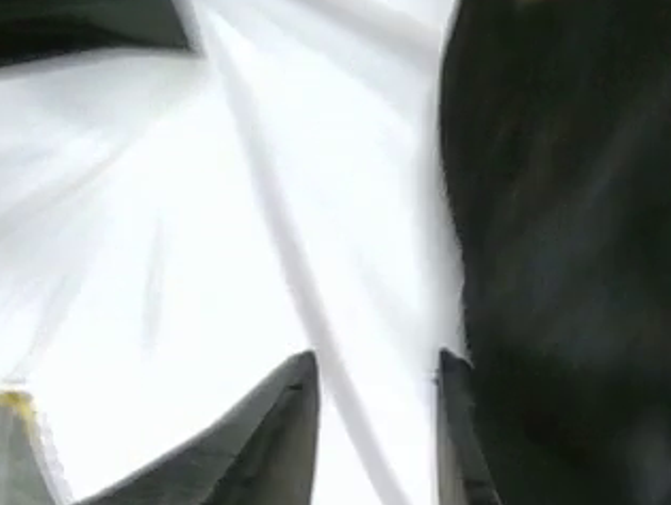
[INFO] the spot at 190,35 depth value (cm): 22.6
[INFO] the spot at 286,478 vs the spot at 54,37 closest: spot at 286,478
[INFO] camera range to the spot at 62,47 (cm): 21.9
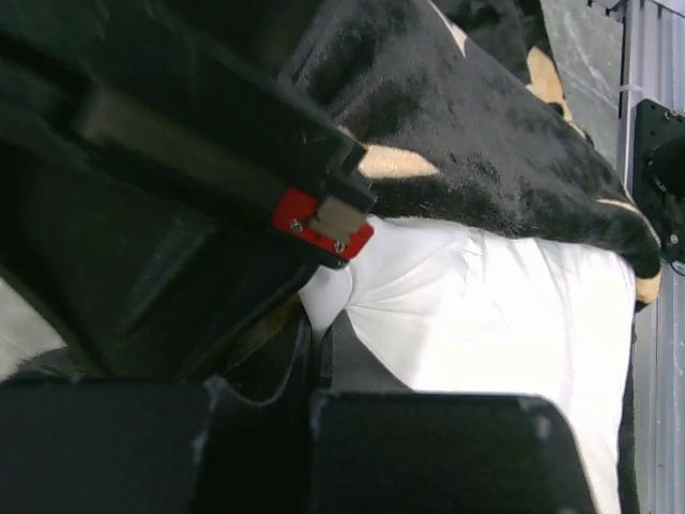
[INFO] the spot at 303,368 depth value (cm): 8.6
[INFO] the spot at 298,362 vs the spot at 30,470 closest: spot at 30,470
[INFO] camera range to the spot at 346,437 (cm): 3.1
